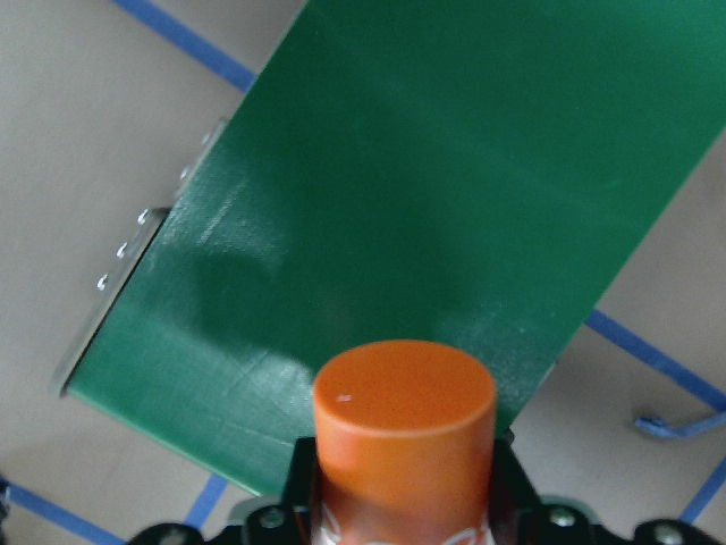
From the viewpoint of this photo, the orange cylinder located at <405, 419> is 4.7 in away.
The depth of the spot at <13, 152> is 9.7 in.
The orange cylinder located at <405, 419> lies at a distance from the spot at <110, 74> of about 8.6 in.
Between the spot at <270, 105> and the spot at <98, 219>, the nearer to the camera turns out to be the spot at <270, 105>.
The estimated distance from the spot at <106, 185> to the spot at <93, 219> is 0.7 in.
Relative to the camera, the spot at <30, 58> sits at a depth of 9.4 in.
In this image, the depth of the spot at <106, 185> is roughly 9.9 in.
